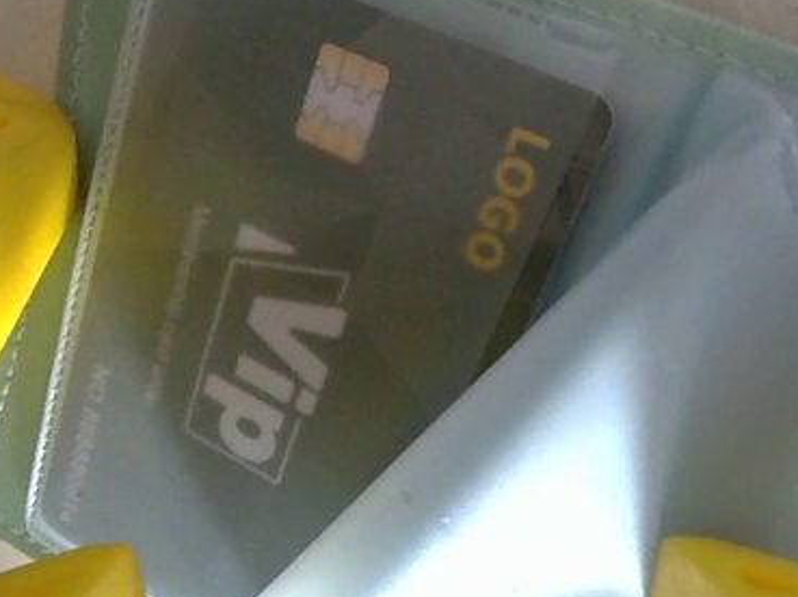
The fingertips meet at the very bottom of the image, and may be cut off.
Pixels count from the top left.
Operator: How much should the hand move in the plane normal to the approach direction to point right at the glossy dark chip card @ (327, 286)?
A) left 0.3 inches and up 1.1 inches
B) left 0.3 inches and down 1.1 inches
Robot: A
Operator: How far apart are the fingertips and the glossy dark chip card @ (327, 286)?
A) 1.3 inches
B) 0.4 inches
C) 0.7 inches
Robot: A
